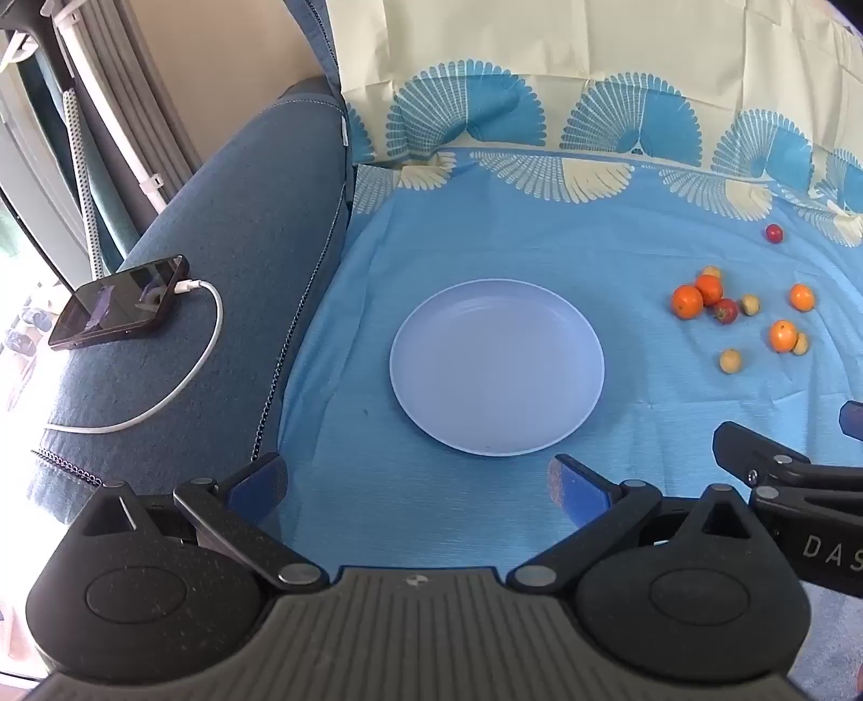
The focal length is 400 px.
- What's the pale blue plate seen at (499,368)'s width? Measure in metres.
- roughly 0.193 m
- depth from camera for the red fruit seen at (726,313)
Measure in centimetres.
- roughly 34.5 cm
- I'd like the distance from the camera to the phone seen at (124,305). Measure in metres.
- roughly 0.251 m
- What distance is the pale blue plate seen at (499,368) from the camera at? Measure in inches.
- roughly 14.3 in
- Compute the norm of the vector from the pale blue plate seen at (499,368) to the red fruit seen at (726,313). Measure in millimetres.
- roughly 272 mm
